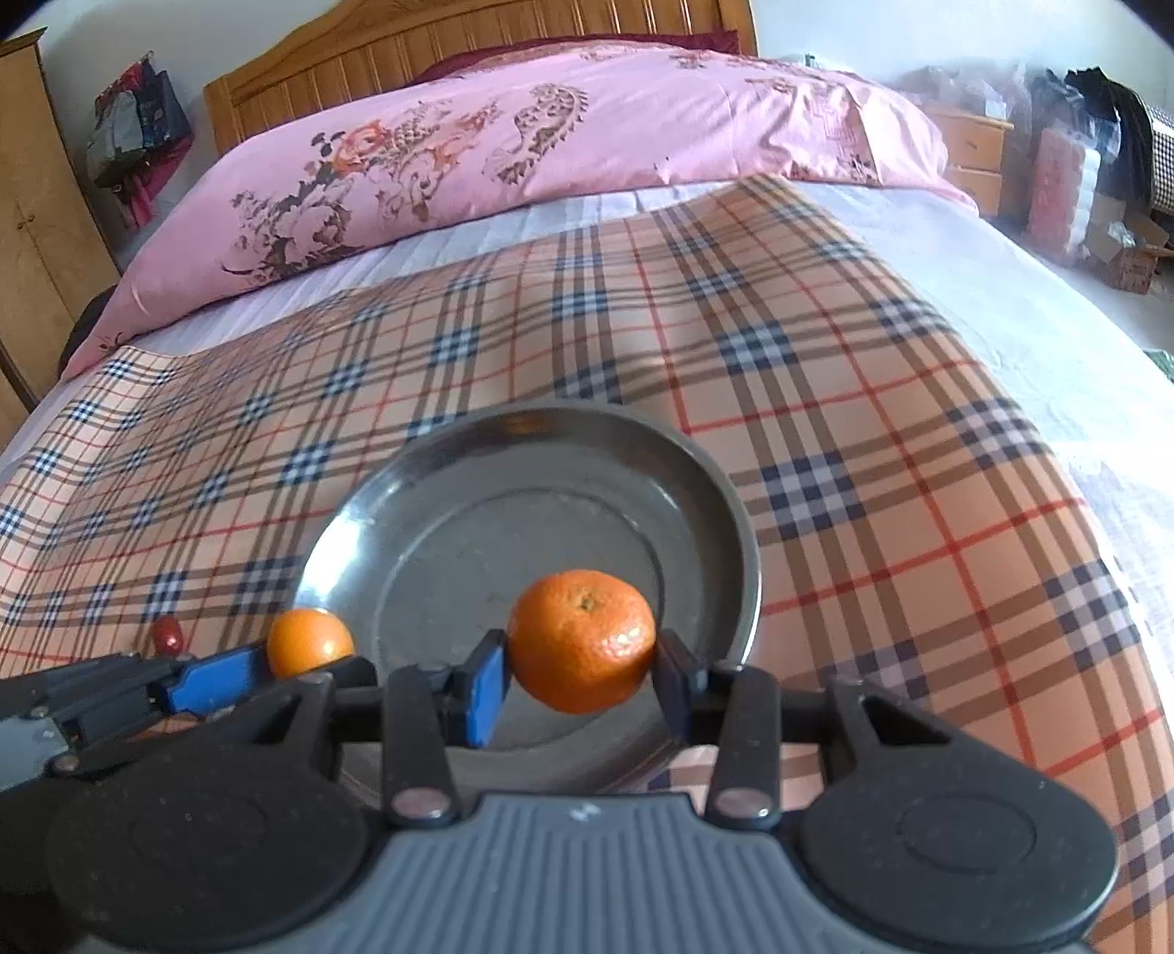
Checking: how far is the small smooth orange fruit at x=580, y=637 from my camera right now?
approximately 4.8 inches

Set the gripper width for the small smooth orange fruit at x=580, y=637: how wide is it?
approximately 1.4 inches

